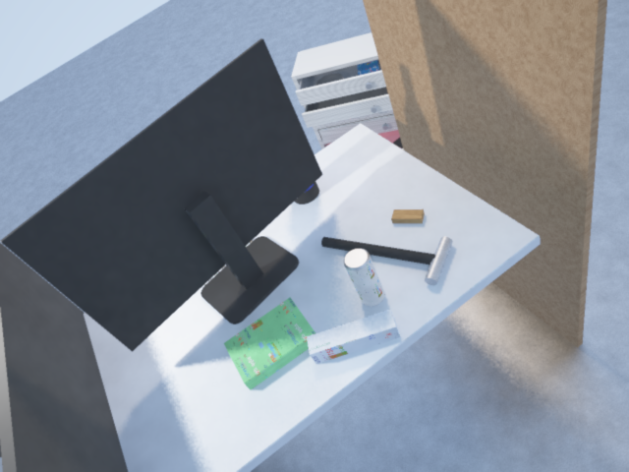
Operator: Say the depth of the block near 408,216. Report lengths in inches. Roughly is fine. Answer in a sentence.
Robot: The camera is 46 inches from the block near 408,216.
Operator: Now find how far the book near 269,343 is from the point at 367,245. Report lengths in inches. Roughly is fine. Tell me briefly.
Robot: Around 12 inches, point to point.
Operator: Find the distance between the monitor near 181,207 and the camera. Report lengths in inches. Roughly is fine. Tell me briefly.
Robot: Roughly 40 inches.
Operator: What's the distance from my viewpoint to the hammer near 400,254, in inches? Roughly is fine. Tell me briefly.
Robot: Depth: 43 inches.
Operator: Along the viewing direction, how far away is the point at 39,369, in inches? Roughly is fine. Tell me briefly.
Robot: 37 inches, roughly.
Operator: Checking: how far is the book near 269,343 from my camera right now, in inches? Roughly is fine. Tell me briefly.
Robot: Somewhere near 41 inches.
Operator: What is the distance between the camera and the point at 242,87, in inches? Roughly is fine. Answer in a sentence.
Robot: I'd say 40 inches.
Operator: Need depth of the point at 475,15 from the camera. Report lengths in inches. Roughly is fine. Tell me briefly.
Robot: 39 inches or so.
